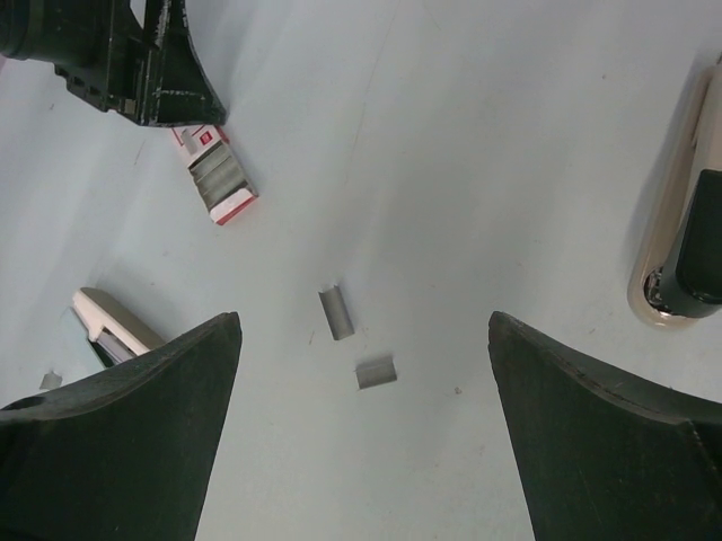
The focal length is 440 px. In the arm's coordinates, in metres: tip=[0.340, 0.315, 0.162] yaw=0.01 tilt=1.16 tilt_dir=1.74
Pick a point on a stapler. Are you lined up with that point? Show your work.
Stapler: pixel (675, 284)
Where the gripper would land if it went straight down: (441, 351)
Error right in the picture: about 0.117 m
Error up in the picture: about 0.023 m
Picture right, in the arm's axes = (cos(yaw), sin(yaw)) = (cos(0.01), sin(0.01)) = (1.000, 0.010)
Picture up, in the arm's axes = (-sin(yaw), cos(yaw)) = (-0.010, 1.000)
Move = error right * picture right + error up * picture up = 0.117 * (1.000, 0.010) + 0.023 * (-0.010, 1.000) = (0.117, 0.024) m
Goal = tip + move = (0.340, 0.315) + (0.117, 0.024) = (0.457, 0.339) m
Distance to move = sqrt(0.117^2 + 0.024^2) = 0.119 m
Lined up (within 0.02 m)? 0.119 >= 0.02, so no
